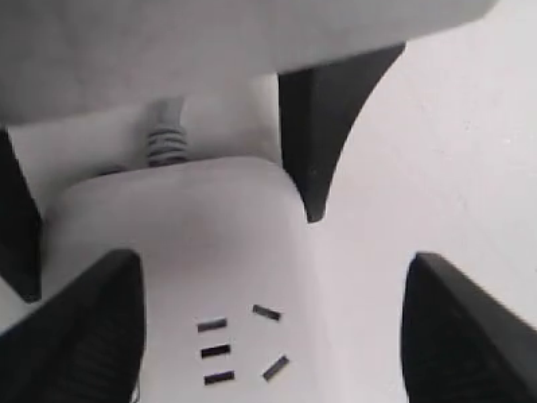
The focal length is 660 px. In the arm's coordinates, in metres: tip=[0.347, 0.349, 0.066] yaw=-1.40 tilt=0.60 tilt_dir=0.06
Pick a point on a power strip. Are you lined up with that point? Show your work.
Power strip: pixel (229, 258)
Spot straight below the gripper: (253, 328)
Offset right in the image: about -0.006 m
Offset up in the image: about 0.017 m
Image right, in the arm's axes = (cos(yaw), sin(yaw)) = (cos(-1.40), sin(-1.40)) = (0.170, -0.985)
Image up, in the arm's axes = (-sin(yaw), cos(yaw)) = (0.985, 0.170)
Move = offset right * image right + offset up * image up = -0.006 * (0.170, -0.985) + 0.017 * (0.985, 0.170) = (0.016, 0.009) m
New position = tip + move = (0.347, 0.349) + (0.016, 0.009) = (0.363, 0.358) m
Length of the move = sqrt(0.016^2 + 0.009^2) = 0.018 m
Lined up (within 0.02 m)? 0.018 < 0.02, so yes
